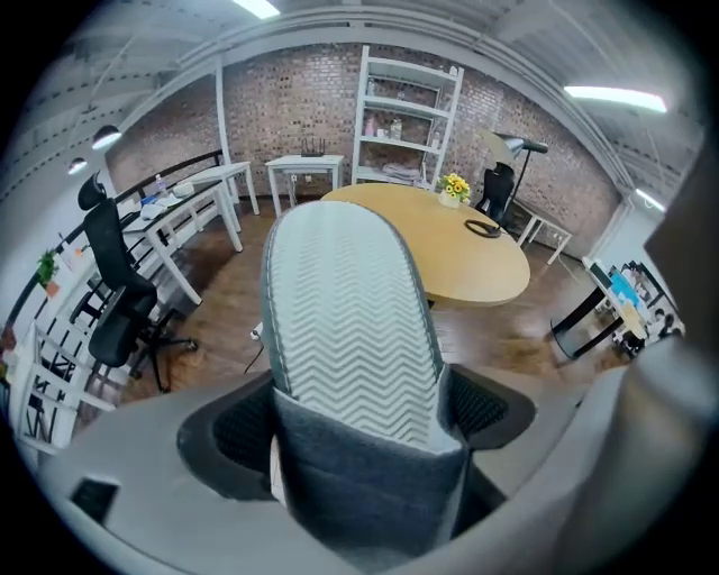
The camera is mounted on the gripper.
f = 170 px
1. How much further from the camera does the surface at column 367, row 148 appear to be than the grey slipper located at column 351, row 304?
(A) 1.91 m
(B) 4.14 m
(A) 1.91 m
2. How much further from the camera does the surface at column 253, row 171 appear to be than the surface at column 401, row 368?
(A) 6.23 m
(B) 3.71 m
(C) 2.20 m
(C) 2.20 m
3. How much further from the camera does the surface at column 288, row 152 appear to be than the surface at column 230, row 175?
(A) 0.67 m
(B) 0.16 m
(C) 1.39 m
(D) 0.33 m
(A) 0.67 m
